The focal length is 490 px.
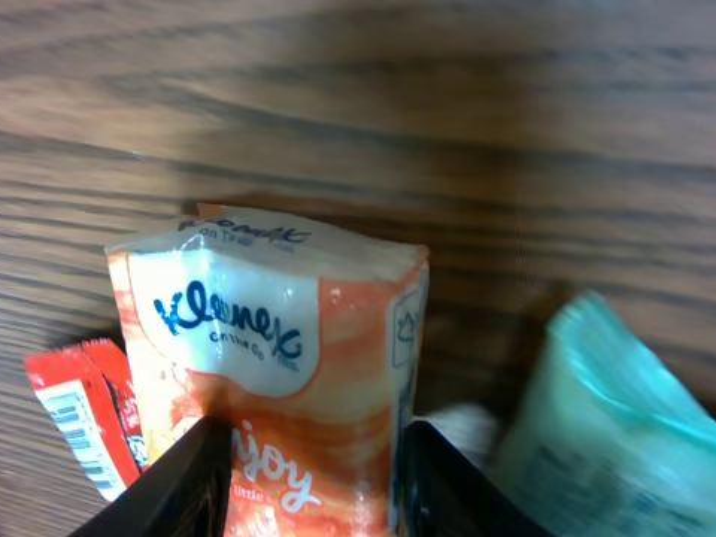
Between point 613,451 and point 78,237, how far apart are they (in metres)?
0.119

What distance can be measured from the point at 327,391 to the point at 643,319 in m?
0.058

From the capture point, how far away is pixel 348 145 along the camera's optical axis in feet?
0.290

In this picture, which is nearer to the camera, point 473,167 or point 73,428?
point 473,167

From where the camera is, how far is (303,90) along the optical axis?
0.086m

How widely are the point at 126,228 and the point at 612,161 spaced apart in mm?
96

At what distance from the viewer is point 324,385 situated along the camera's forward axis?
7.8 cm

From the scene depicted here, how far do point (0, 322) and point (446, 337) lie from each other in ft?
0.379

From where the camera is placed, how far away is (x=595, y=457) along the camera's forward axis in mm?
91

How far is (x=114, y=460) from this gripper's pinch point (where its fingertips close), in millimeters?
61

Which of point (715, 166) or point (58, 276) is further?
point (58, 276)

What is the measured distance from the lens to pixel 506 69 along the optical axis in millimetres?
79

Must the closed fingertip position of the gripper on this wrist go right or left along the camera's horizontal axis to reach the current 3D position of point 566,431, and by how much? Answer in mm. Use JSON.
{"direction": "right", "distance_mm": 46}

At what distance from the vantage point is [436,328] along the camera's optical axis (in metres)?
0.098

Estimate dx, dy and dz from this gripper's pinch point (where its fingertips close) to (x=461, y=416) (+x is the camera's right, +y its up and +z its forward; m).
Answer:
(0.030, 0.003, 0.009)

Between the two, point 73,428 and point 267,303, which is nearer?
point 267,303

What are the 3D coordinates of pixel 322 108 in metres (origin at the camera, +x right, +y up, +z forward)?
(-0.006, 0.029, 0.087)

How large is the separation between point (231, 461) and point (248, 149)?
0.060 metres

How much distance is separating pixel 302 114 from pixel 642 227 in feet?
0.202

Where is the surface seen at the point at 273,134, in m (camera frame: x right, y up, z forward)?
(-0.016, 0.025, 0.090)

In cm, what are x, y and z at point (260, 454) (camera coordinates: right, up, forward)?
(-1.8, -3.4, 8.8)

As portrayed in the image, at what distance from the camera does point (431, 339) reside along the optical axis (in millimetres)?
99

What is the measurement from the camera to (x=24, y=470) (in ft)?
0.464

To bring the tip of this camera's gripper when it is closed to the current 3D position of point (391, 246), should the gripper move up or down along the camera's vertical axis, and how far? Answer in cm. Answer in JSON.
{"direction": "up", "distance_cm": 3.8}

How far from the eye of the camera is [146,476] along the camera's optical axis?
0.066 meters
